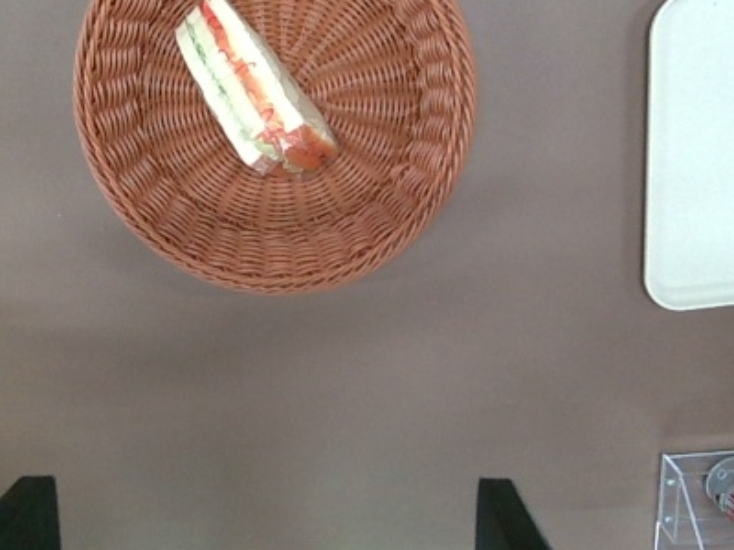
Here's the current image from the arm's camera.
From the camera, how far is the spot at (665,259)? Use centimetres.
62.5 cm.
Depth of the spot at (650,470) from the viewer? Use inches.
27.3 in.
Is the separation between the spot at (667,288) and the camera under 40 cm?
No.
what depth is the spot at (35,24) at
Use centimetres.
53.6 cm.
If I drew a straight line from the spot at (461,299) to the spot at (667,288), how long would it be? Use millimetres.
178 mm.
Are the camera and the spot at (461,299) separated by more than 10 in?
Yes.
